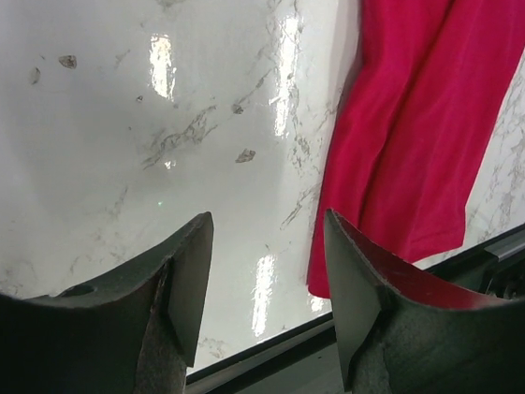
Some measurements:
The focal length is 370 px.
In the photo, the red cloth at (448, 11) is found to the right of the gripper.
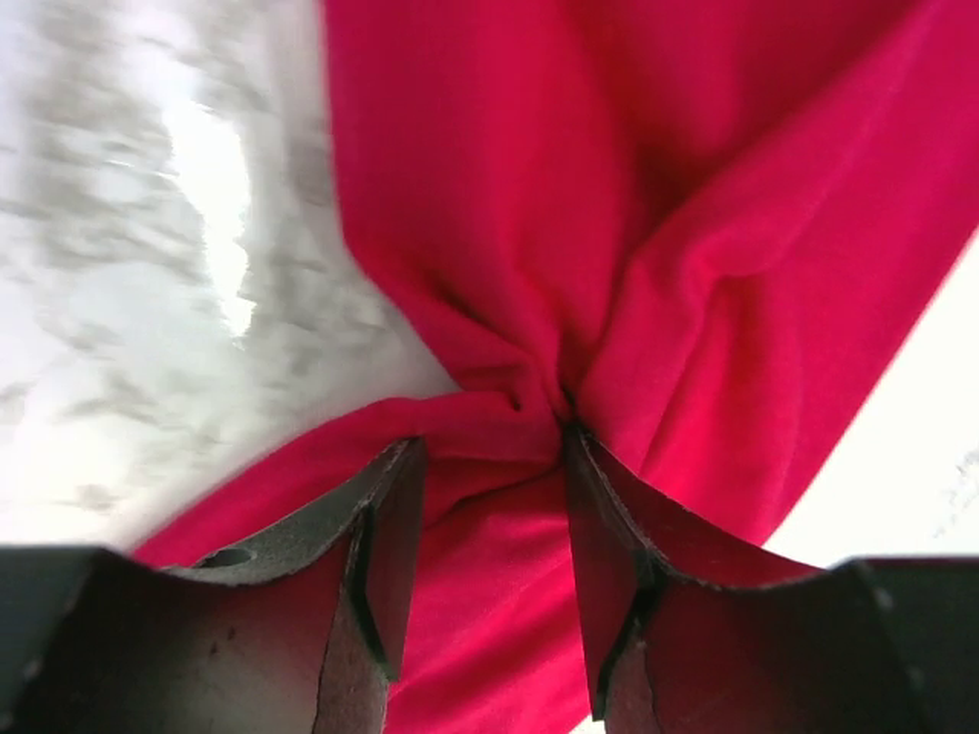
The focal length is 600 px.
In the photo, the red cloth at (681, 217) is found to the right of the gripper.
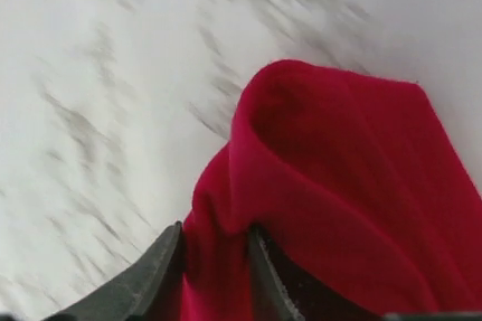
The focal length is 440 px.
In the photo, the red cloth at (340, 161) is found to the right of the gripper.
